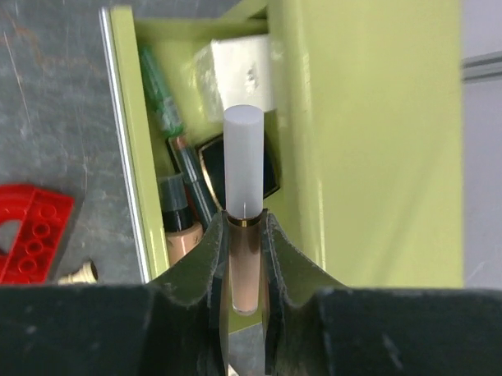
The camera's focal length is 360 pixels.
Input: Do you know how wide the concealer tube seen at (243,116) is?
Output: ~0.013 m
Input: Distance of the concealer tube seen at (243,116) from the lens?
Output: ~0.112 m
